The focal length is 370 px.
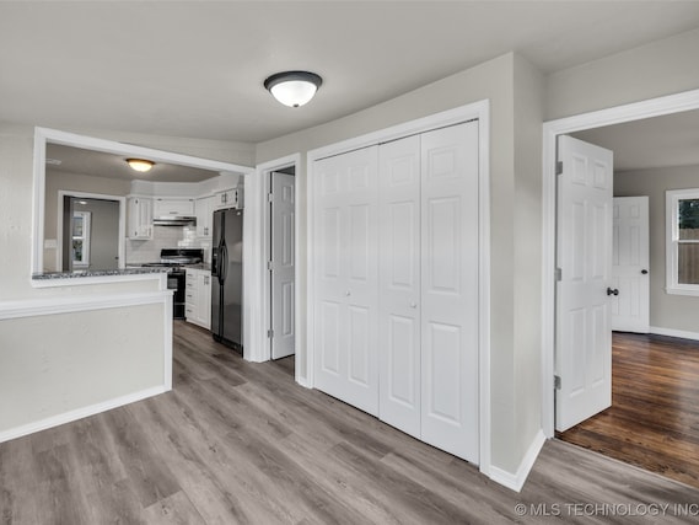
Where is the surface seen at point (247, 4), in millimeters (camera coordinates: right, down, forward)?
(-435, -1101, 1559)

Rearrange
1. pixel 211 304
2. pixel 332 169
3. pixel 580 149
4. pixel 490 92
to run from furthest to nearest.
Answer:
pixel 211 304 → pixel 332 169 → pixel 580 149 → pixel 490 92

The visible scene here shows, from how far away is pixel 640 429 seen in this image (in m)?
2.62

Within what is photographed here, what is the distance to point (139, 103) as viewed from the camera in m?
2.61

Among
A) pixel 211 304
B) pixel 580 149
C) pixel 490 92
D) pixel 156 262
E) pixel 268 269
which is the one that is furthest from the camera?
pixel 156 262

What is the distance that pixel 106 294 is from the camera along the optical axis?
2966mm

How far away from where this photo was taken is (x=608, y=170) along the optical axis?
2.87 metres

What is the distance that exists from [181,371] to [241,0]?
3.44 metres

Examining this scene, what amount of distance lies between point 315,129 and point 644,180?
515 centimetres

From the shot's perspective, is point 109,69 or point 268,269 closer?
point 109,69

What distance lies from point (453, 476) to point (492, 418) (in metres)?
0.40

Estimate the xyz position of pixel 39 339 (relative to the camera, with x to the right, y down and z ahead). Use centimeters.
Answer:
(-227, 57, 266)

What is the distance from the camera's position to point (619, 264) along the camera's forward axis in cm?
556

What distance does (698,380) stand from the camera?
355 cm

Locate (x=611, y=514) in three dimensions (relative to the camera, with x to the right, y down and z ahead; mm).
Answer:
(1297, 1248, 1826)

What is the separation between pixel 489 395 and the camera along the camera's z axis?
85.2 inches

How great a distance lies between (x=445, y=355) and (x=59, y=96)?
10.0 ft

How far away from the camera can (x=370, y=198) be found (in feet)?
9.24

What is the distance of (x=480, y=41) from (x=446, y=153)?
63 centimetres

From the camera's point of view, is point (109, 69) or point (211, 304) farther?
point (211, 304)

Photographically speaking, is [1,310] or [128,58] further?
[1,310]

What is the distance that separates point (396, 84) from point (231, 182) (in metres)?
3.36

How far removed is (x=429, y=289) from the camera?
8.04ft
